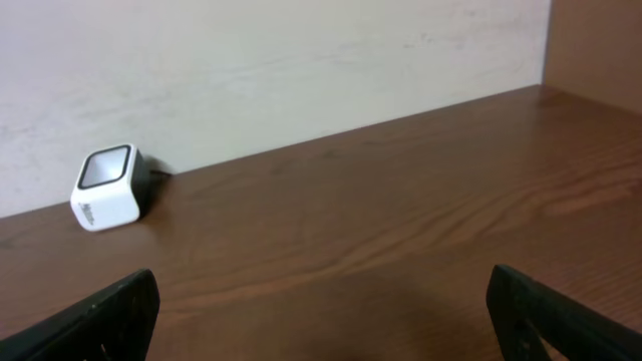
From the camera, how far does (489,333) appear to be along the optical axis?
24.2 centimetres

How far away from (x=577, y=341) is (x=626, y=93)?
0.593 m

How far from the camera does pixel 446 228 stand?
344 millimetres

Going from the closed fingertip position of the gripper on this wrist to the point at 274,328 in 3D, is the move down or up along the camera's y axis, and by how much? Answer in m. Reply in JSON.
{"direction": "down", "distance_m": 0.096}

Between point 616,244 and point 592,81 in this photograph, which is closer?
point 616,244

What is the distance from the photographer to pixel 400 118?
23.75 inches

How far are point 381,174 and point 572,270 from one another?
23.8 centimetres

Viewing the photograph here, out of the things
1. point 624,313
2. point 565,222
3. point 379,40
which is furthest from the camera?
point 379,40

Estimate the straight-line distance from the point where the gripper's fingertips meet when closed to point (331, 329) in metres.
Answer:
0.199

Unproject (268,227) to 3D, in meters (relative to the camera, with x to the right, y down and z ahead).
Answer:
(-0.062, 0.060, 0.407)

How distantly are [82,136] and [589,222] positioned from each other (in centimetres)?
70.5

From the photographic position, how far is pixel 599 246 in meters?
0.286

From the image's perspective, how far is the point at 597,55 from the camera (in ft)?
1.643

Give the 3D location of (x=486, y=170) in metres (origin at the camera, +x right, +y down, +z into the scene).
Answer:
(0.216, -0.011, 0.417)

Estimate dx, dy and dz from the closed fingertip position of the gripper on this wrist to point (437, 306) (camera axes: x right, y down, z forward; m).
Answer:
(0.100, 0.071, 0.175)

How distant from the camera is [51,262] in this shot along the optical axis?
1.434 feet

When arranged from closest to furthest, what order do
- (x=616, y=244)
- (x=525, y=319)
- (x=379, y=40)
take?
(x=525, y=319)
(x=616, y=244)
(x=379, y=40)

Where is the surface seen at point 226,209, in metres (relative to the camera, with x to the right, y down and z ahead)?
(-0.131, 0.043, 0.463)

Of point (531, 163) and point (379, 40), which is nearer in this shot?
point (531, 163)

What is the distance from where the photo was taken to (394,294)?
0.287 meters

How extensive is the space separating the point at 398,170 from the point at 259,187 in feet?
0.683

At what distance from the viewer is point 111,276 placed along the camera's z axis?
387mm

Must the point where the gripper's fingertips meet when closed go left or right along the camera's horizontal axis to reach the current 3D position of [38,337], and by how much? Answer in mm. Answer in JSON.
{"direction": "left", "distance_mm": 50}

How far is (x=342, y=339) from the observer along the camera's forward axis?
0.261m

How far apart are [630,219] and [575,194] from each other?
0.168 feet

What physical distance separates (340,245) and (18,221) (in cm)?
58.7

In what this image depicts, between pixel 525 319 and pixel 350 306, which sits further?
pixel 350 306
